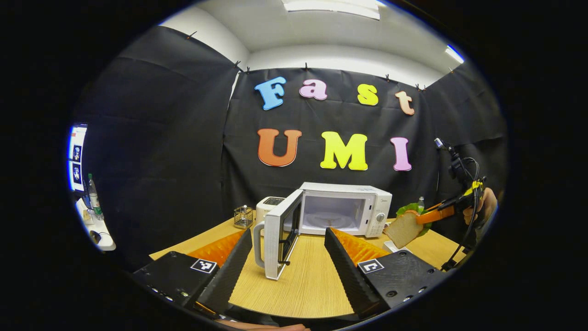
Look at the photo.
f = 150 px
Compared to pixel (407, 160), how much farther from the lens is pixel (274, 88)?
6.5in

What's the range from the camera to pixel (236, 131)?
38.3in

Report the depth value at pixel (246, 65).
41.9in

